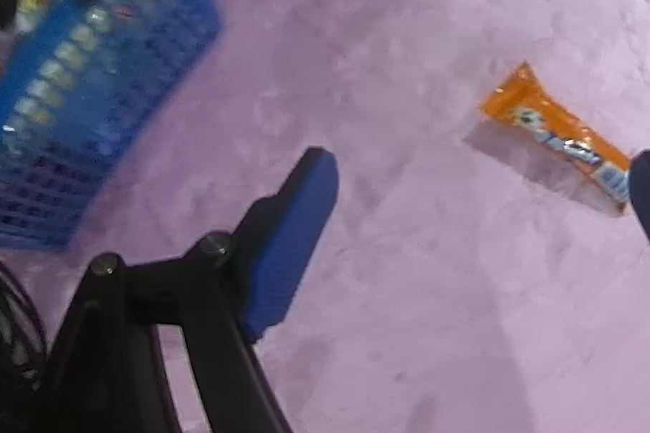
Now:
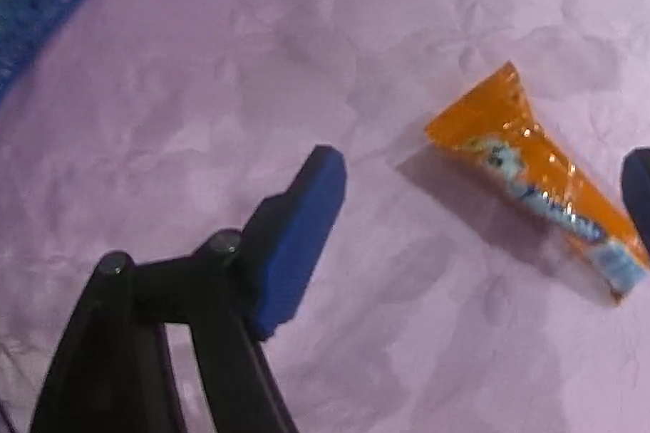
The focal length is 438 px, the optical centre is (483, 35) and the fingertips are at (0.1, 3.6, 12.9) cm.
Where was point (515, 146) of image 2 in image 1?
[538, 110]
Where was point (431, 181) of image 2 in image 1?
[486, 144]
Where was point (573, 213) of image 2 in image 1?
[580, 147]
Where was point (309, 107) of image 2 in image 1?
[399, 111]
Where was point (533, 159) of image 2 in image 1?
[551, 117]
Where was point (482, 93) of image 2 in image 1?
[510, 82]
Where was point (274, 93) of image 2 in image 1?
[373, 106]
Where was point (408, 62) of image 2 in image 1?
[458, 73]
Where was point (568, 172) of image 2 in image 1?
[576, 124]
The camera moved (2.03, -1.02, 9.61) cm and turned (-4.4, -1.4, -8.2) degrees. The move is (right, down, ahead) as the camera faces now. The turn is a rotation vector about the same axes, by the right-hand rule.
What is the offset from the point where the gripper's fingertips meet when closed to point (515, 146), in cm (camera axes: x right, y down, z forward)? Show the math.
Match in image 1: (538, 110)
Lens distortion: small
Corrected for the turn = (538, 110) rotated by (4.4, 1.4, 8.2) degrees = (539, 84)
Disparity in y = 84 - 146 = -62 px
Pixels from centre = 84 - 35 = 49 px
Depth = (focal length · move down - pixels from centre · move ahead) / disparity = (438 · (-1.02) - 49 · 9.61) / (-62) = (-446.76 - 470.89) / (-62) = -917.65 / (-62) = 14.8 cm
Right of the camera ≈ 1.1 cm
Down from the camera ≈ 3.9 cm
From the fingertips = (right, down, depth) - fingertips = (1.1, 3.9, 14.8) - (0.1, 3.6, 12.9) = (1.0, 0.3, 1.9) cm
Between the fingers? no
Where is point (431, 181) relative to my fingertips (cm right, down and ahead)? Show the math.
Match in image 1: (486, 144)
Lens distortion: small
Corrected for the turn = (486, 144) rotated by (4.4, 1.4, 8.2) degrees = (484, 109)
Disparity in y = 109 - 181 = -72 px
Pixels from centre = 109 - 35 = 74 px
Depth = (focal length · move down - pixels from centre · move ahead) / disparity = (438 · (-1.02) - 74 · 9.61) / (-72) = (-446.76 - 711.14) / (-72) = -1157.9 / (-72) = 16.1 cm
Right of the camera ≈ -2.0 cm
Down from the camera ≈ 5.6 cm
From the fingertips = (right, down, depth) - fingertips = (-2.0, 5.6, 16.1) - (0.1, 3.6, 12.9) = (-2.1, 2.0, 3.2) cm
Between the fingers? no
